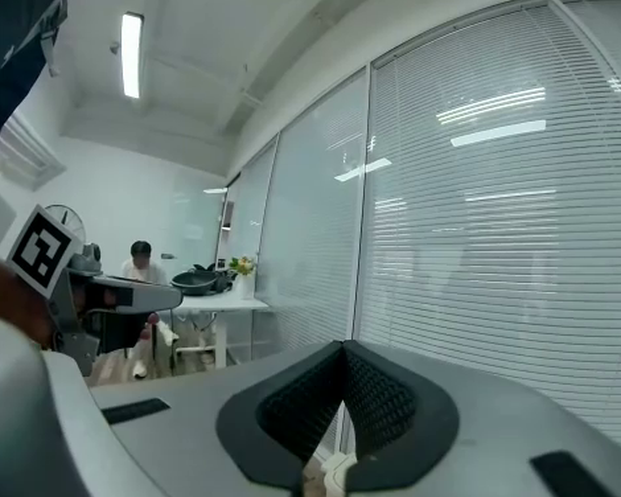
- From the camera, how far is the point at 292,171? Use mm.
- 1287mm
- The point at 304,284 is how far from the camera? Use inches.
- 41in
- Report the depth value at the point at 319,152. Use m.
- 1.08m
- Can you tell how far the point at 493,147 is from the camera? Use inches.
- 15in
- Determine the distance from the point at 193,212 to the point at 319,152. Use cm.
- 218cm
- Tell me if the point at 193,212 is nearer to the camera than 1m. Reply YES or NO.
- NO
